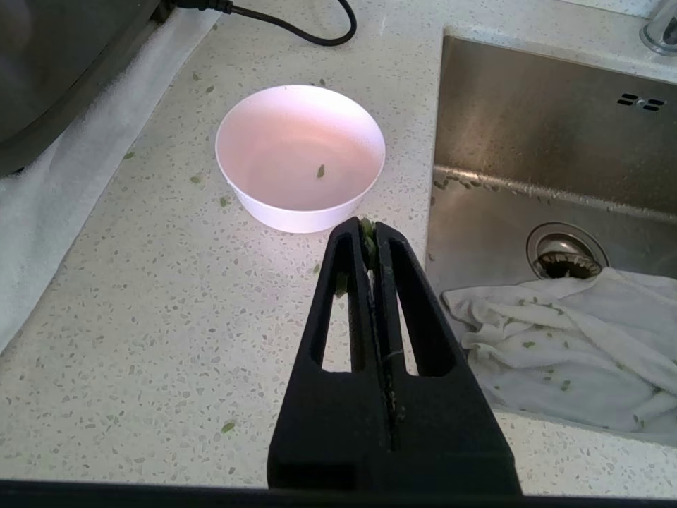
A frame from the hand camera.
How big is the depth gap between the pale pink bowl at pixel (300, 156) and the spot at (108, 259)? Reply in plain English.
Estimated 6.1 cm.
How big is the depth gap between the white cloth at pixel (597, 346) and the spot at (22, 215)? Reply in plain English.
Estimated 26.5 cm.
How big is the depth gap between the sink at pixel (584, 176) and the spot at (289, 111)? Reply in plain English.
Estimated 33.5 cm.
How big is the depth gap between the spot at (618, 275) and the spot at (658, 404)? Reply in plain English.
Estimated 11.1 cm.
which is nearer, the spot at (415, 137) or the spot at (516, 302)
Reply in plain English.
The spot at (415, 137) is closer to the camera.
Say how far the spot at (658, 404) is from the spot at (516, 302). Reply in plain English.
Best guess: 19.5 cm.
